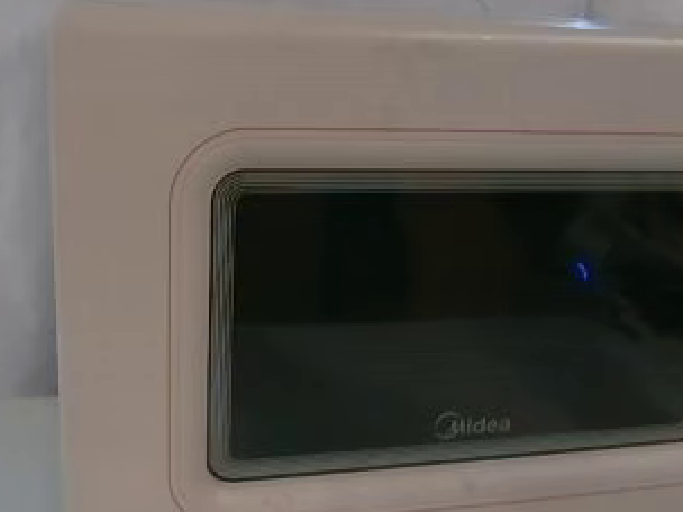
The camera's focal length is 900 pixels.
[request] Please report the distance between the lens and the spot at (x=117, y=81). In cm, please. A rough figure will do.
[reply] about 28 cm
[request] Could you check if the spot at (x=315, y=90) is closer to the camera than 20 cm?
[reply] no
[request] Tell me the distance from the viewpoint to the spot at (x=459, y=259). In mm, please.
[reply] about 350 mm
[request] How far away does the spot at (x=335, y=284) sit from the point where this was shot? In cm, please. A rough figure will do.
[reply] about 34 cm
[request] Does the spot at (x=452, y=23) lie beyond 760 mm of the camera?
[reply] no
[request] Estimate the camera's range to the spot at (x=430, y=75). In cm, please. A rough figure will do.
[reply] about 32 cm
